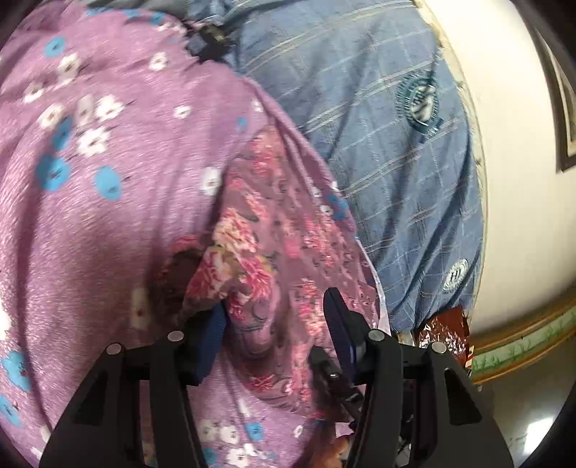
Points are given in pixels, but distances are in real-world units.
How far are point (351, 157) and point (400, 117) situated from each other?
0.145 meters

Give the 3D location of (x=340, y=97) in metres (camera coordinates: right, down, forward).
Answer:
(0.112, -0.244, 0.325)

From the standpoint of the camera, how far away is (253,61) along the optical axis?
0.292m

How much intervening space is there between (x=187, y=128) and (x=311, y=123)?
268 millimetres

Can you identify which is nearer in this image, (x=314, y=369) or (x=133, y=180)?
(x=133, y=180)

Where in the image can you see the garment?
[252,274]

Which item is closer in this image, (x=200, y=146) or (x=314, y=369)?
(x=200, y=146)

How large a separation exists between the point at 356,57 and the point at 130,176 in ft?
1.354

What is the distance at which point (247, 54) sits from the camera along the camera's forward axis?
28.4cm

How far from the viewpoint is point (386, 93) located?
323mm

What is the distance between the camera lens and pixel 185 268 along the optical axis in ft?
0.382

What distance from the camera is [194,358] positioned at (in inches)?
2.70

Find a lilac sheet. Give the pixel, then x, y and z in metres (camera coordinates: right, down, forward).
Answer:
[90, 216], at (-0.089, -0.009, 0.078)

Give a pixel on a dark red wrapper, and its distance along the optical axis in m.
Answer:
(443, 335), 0.573 m

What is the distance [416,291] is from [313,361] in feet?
1.837

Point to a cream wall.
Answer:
(522, 216)

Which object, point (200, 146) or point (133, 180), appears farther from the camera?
point (200, 146)

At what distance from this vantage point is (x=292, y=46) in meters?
0.275

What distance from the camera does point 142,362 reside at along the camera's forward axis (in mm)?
64

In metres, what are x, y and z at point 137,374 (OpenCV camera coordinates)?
(-0.055, 0.055, 0.062)

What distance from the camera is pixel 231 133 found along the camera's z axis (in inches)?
7.31
